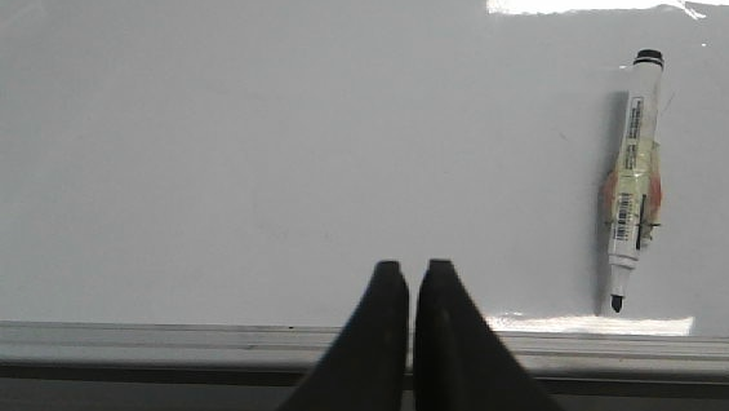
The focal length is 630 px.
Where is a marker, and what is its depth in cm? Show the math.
Location: (635, 199)
Endpoints: (633, 268), (638, 54)
Apparent size = √((638 − 633)² + (268 − 54)²) = 214 px
Actual size ≈ 11.7 cm
Distance = focal length × actual size ÷ apparent size = 630 × 11.7 ÷ 214 = 34.4 cm
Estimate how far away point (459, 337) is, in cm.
8.6
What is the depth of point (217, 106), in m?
0.36
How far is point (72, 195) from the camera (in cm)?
34.7
